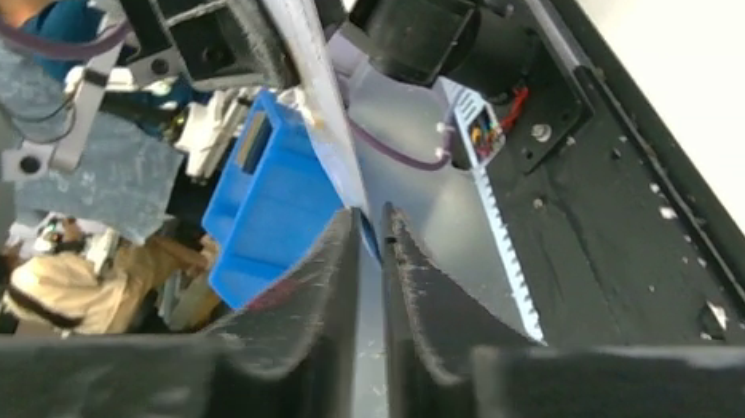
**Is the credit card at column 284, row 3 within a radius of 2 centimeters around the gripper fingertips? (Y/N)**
N

